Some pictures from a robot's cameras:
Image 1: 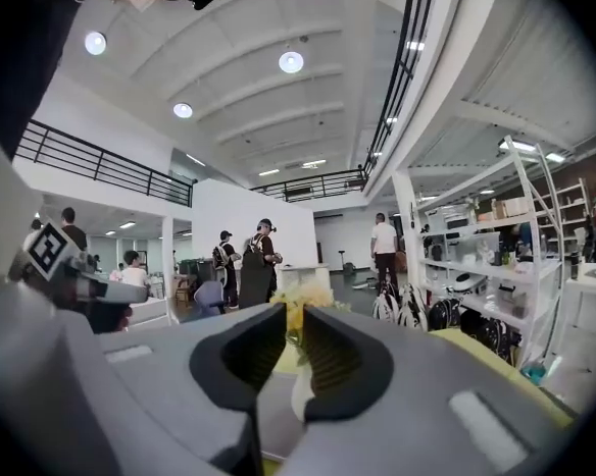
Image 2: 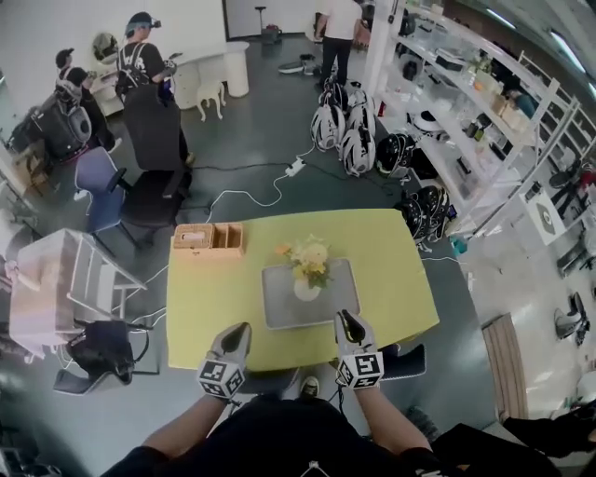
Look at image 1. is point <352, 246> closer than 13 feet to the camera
No
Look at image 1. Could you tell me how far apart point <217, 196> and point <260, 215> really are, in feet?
5.5
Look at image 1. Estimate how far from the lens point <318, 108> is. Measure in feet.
15.5
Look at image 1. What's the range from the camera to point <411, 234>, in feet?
8.4
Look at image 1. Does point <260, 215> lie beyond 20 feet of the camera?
No
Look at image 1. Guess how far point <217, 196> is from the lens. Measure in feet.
14.1
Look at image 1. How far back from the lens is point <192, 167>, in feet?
17.5
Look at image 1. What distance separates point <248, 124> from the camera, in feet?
16.7
